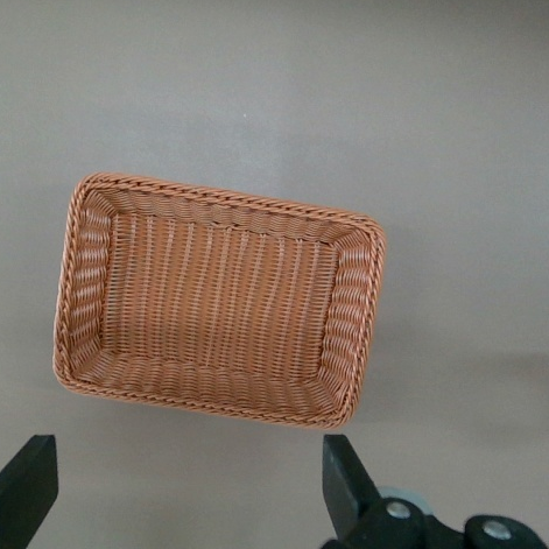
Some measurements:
find the forward offset of the brown basket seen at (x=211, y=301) from the fingertips along the tool axis

398 mm.

